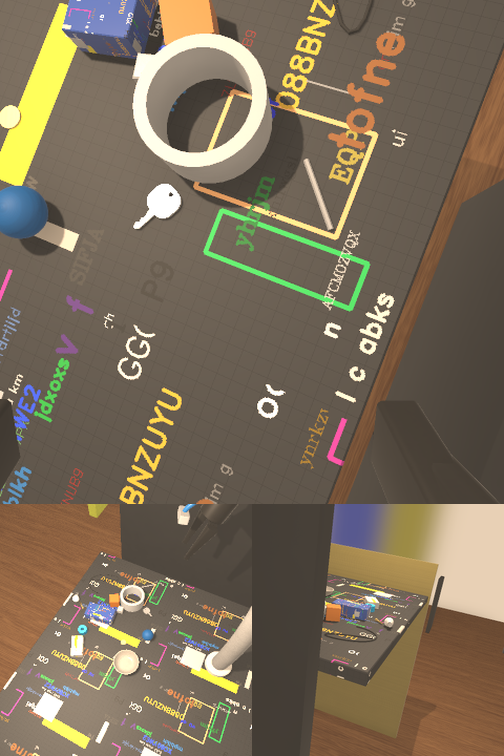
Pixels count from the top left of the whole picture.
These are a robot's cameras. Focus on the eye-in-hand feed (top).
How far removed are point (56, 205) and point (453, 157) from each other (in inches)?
12.30

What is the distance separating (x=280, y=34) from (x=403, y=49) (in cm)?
9.4

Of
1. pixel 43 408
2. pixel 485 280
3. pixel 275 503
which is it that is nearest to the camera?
pixel 275 503

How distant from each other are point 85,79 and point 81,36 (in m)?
0.036

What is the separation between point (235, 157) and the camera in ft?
1.014

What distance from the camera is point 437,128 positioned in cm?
33.6

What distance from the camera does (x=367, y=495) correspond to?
1.014m

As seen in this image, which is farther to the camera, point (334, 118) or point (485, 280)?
point (485, 280)

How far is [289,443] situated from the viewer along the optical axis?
32.9 cm

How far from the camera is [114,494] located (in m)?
0.341

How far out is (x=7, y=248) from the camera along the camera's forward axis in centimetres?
37.0

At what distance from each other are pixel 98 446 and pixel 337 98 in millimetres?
329

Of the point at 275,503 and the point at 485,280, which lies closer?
the point at 275,503

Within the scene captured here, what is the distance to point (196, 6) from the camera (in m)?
0.327

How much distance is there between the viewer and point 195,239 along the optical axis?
350 millimetres

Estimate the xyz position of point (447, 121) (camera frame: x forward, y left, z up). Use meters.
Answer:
(0.335, -0.141, 0.095)

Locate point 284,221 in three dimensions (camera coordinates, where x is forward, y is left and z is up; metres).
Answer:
(0.343, -0.024, 0.023)
